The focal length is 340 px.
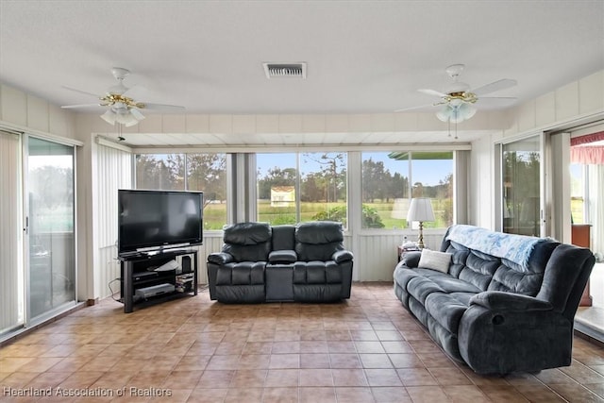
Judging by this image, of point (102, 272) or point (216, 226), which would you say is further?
point (216, 226)

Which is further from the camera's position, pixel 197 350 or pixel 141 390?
pixel 197 350

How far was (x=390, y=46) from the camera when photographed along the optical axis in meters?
2.54

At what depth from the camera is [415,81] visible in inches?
130

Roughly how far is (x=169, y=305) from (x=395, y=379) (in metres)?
3.06

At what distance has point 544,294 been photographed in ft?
8.50

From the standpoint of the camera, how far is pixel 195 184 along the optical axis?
5672 mm

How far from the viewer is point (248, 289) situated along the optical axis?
4379 mm

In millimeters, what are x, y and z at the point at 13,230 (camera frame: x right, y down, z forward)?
(-2902, 295, 3471)

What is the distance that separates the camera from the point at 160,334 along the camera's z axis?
347cm

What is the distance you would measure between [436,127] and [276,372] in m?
3.62

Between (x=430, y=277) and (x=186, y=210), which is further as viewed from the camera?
(x=186, y=210)

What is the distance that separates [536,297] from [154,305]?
163 inches

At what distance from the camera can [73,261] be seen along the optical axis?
14.4 ft

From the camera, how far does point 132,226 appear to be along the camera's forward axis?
436 centimetres

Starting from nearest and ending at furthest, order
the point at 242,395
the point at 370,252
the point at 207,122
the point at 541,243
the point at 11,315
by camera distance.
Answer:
the point at 242,395 < the point at 541,243 < the point at 11,315 < the point at 207,122 < the point at 370,252

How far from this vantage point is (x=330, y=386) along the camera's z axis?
2.45 meters

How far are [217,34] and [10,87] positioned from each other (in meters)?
2.55

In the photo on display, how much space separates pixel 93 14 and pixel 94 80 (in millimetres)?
1348

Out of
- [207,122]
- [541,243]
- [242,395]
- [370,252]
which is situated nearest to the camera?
[242,395]

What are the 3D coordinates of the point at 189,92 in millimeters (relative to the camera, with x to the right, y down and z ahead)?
(-1195, -1150, 3654)

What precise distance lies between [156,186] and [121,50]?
3.36 metres

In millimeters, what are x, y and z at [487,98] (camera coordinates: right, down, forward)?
(1667, -925, 3100)
